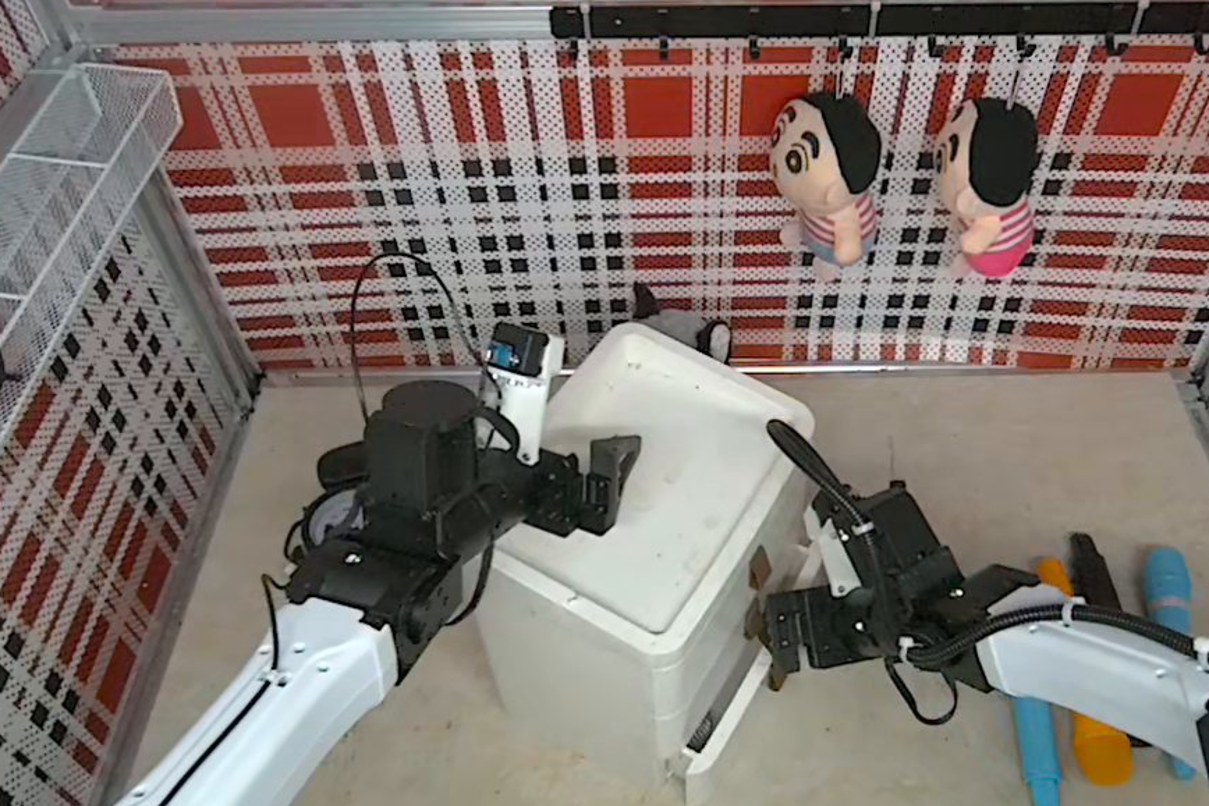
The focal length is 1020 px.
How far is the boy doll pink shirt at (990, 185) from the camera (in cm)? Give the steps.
Endpoints: (990, 96), (990, 274)
Real span ≈ 16.9 cm
Apparent span = 274 − 96 = 178 px
Depth = focal length × real span ÷ apparent span = 1020 × 16.9 ÷ 178 = 96.8 cm
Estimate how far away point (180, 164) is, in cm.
104.7
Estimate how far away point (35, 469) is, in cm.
89.0
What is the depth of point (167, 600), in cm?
110.2
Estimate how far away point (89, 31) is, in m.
0.91
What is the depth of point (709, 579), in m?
0.76
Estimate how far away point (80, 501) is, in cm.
95.8
